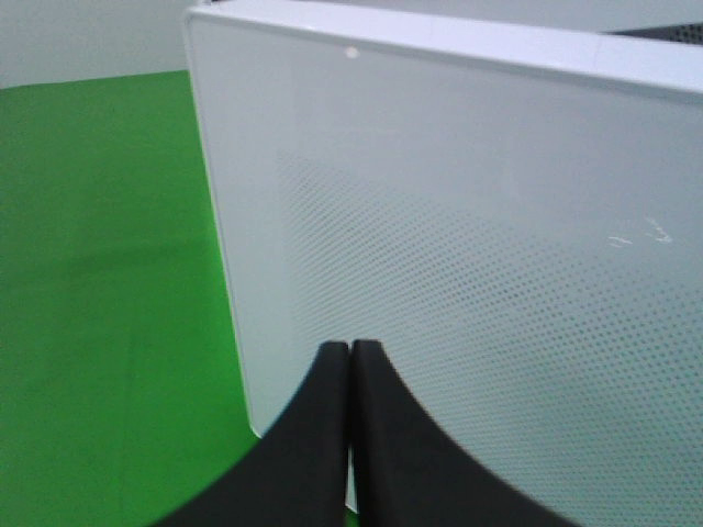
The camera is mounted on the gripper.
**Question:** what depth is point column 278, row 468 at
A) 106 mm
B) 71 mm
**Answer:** B

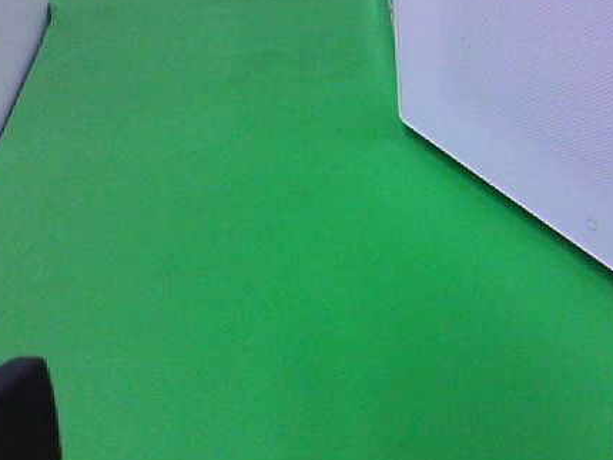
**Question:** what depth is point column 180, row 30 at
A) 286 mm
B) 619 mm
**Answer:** B

